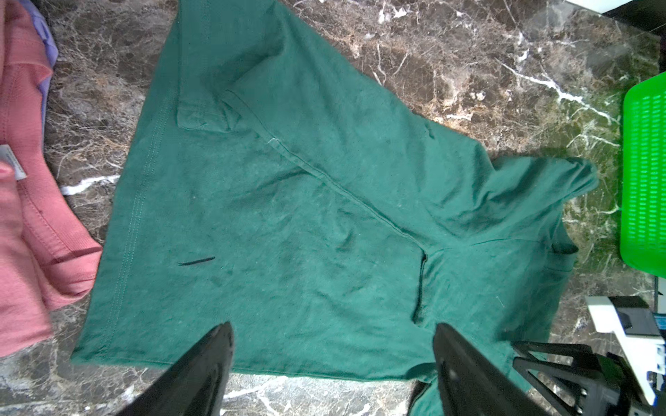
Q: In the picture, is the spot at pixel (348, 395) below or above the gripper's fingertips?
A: In the picture, the spot at pixel (348, 395) is below the gripper's fingertips.
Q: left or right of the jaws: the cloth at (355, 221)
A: The cloth at (355, 221)? right.
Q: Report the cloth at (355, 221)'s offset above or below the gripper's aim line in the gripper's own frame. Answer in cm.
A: Shift 6.0cm down.
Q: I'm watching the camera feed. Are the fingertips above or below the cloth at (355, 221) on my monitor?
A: The fingertips appear below the cloth at (355, 221) in the photo.
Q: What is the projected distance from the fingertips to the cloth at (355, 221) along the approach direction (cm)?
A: Close to 18.1cm.
